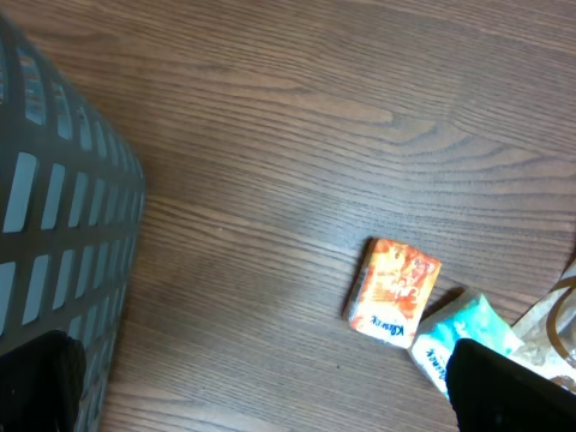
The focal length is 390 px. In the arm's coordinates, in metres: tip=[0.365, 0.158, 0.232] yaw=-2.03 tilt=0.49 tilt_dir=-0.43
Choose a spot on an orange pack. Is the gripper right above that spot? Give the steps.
Orange pack: pixel (400, 270)
Going straight down, the gripper lands at: (264, 267)
Offset right in the image ≈ 0.106 m
Offset up in the image ≈ 0.001 m
Image right, in the arm's axes = (cos(yaw), sin(yaw)) = (cos(-2.03), sin(-2.03)) = (-0.443, -0.896)
Image up, in the arm's axes = (-sin(yaw), cos(yaw)) = (0.896, -0.443)
Move = offset right · image right + offset up · image up = 0.106 · (-0.443, -0.896) + 0.001 · (0.896, -0.443) = (-0.046, -0.095) m
New position = tip + move = (0.365, 0.158) + (-0.046, -0.095) = (0.319, 0.063) m
Distance to move = √((-0.046)² + (-0.095)²) = 0.106 m
Lined up (within 0.02 m)? 0.106 ≥ 0.02, so no
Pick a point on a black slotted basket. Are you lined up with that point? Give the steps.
Black slotted basket: pixel (11, 187)
Going straight down, the gripper lands at: (264, 267)
Offset right in the image ≈ -0.076 m
Offset up in the image ≈ 0.044 m
Image right, in the arm's axes = (cos(yaw), sin(yaw)) = (cos(-2.03), sin(-2.03)) = (-0.443, -0.896)
Image up, in the arm's axes = (-sin(yaw), cos(yaw)) = (0.896, -0.443)
Move = offset right · image right + offset up · image up = -0.076 · (-0.443, -0.896) + 0.044 · (0.896, -0.443) = (0.073, 0.049) m
New position = tip + move = (0.365, 0.158) + (0.073, 0.049) = (0.438, 0.207) m
Distance to move = √(0.073² + 0.049²) = 0.088 m
Lined up (within 0.02 m)? 0.088 ≥ 0.02, so no
